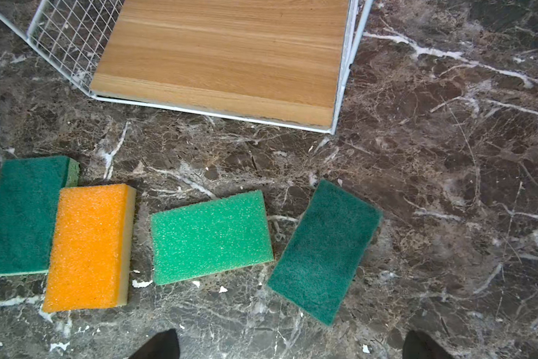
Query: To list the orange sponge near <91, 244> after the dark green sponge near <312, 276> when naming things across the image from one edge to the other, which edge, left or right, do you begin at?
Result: Right
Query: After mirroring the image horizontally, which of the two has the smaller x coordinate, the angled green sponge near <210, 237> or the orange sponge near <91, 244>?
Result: The angled green sponge
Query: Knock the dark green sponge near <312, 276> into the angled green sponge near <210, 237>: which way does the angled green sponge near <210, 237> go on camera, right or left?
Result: Left
